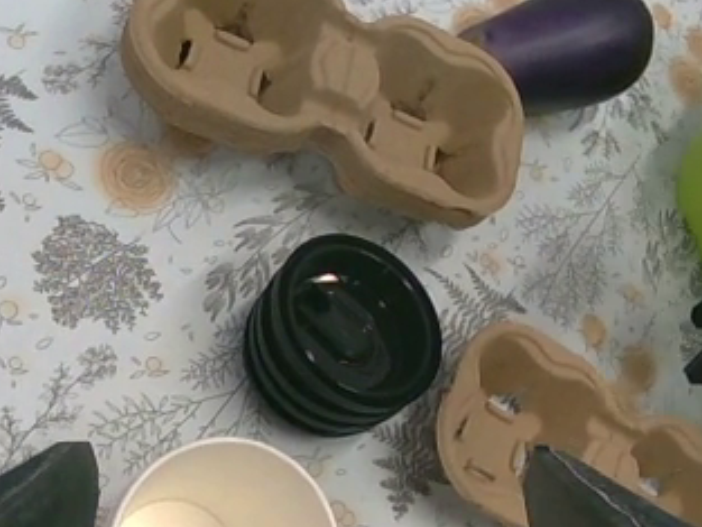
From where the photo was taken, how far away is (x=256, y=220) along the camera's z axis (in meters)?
0.48

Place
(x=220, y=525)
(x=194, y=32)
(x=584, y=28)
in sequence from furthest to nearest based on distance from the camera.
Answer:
1. (x=584, y=28)
2. (x=194, y=32)
3. (x=220, y=525)

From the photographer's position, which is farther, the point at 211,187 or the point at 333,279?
the point at 211,187

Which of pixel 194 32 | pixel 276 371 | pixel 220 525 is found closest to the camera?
pixel 220 525

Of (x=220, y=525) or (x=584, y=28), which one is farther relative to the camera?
(x=584, y=28)

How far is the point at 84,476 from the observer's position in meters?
0.14

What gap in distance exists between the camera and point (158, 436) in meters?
0.41

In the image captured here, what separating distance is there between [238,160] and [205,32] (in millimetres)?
68

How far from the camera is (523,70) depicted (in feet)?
1.74

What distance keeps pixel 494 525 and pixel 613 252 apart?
207mm

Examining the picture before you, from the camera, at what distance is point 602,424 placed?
48.2 centimetres

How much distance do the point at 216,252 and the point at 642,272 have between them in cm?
29.1

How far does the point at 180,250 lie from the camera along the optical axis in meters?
0.45

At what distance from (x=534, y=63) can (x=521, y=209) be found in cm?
8.7

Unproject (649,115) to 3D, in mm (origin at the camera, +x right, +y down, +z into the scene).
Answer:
(210, -103, 643)

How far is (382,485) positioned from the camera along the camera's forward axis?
453 mm

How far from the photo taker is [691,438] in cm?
50.0

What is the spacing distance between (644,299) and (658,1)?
248mm

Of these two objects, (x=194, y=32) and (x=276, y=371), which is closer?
(x=276, y=371)

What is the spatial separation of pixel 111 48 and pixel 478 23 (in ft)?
0.71

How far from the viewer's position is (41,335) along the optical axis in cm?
40.7

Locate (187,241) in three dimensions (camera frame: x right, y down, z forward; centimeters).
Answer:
(-8.5, -1.1, 45.5)

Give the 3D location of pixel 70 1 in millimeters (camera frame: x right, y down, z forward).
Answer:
(-149, -138, 476)
